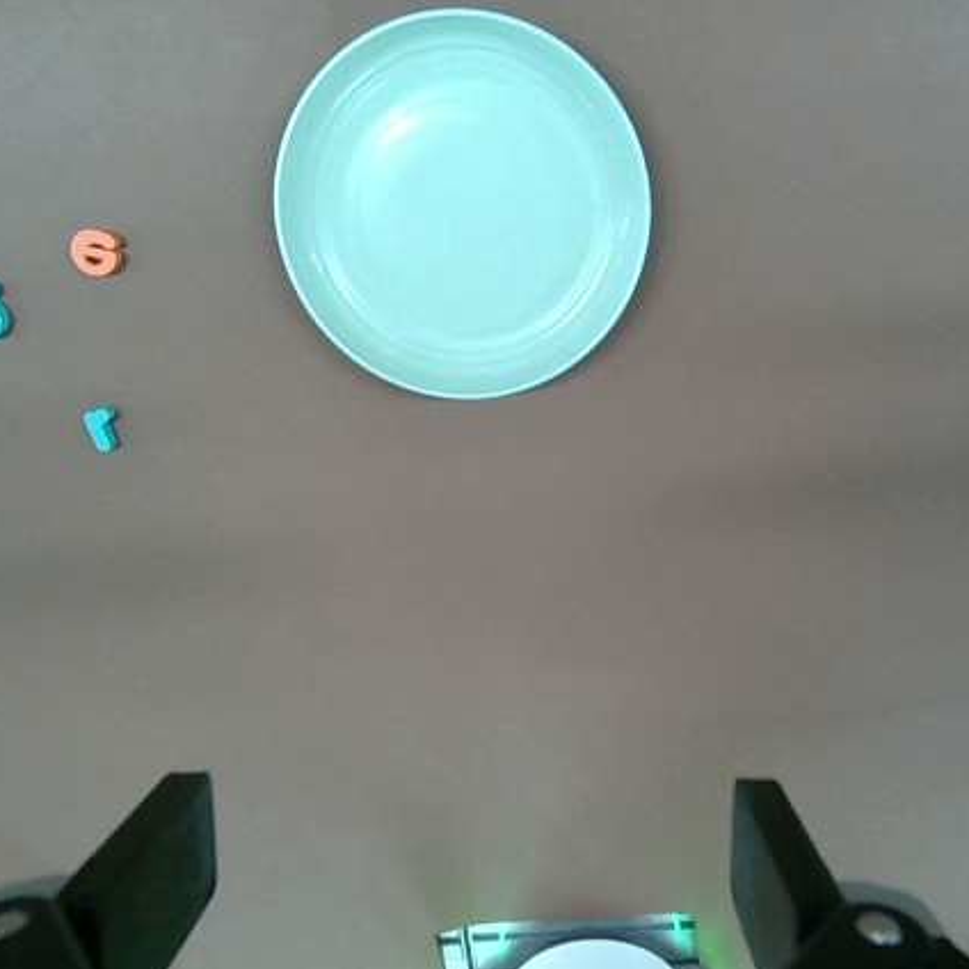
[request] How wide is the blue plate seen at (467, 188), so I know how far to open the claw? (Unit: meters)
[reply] Approximately 0.199 meters.
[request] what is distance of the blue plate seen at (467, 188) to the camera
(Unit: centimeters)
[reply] Approximately 48.1 centimeters.
